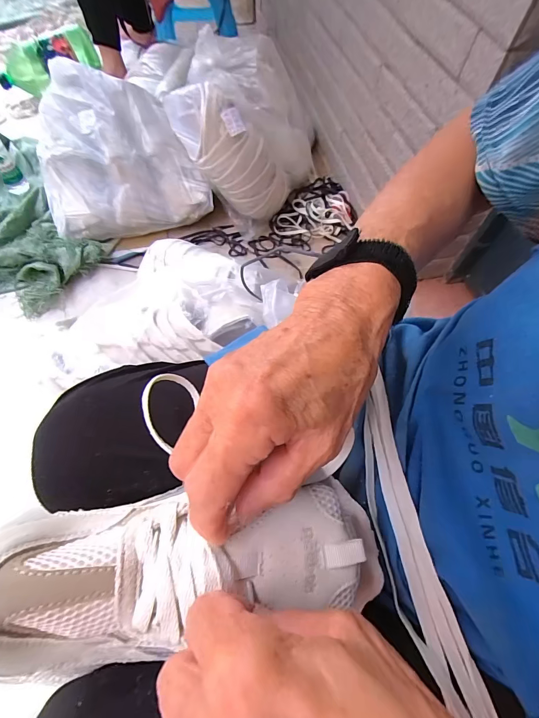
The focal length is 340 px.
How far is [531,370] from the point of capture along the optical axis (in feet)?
0.596

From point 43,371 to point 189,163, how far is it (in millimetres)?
630

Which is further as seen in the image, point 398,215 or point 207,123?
point 207,123

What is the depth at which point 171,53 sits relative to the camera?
111.1 centimetres

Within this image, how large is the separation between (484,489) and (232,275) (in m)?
0.571

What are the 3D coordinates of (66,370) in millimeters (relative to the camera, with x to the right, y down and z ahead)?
(-374, 21, 636)

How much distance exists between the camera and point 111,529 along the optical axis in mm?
181

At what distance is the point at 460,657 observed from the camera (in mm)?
214

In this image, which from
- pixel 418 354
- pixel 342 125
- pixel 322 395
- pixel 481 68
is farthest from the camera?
pixel 342 125

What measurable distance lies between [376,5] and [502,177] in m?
0.763

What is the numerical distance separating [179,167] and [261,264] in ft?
1.095

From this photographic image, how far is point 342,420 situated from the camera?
0.511 ft

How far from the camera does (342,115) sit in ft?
3.035

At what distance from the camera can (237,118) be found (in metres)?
0.800

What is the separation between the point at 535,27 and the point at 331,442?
0.614 meters

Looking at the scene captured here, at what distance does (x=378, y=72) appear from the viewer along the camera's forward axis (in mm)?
740

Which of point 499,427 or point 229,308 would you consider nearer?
point 499,427

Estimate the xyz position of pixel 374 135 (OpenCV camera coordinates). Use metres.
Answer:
(0.246, -0.525, 0.810)

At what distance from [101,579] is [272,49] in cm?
120.3

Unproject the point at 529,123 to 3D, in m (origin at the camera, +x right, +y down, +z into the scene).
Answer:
(0.150, -0.136, 0.198)

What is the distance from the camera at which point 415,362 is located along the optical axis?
310 millimetres

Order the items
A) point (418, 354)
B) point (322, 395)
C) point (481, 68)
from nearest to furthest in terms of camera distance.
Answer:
point (322, 395)
point (418, 354)
point (481, 68)

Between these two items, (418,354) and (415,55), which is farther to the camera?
(415,55)
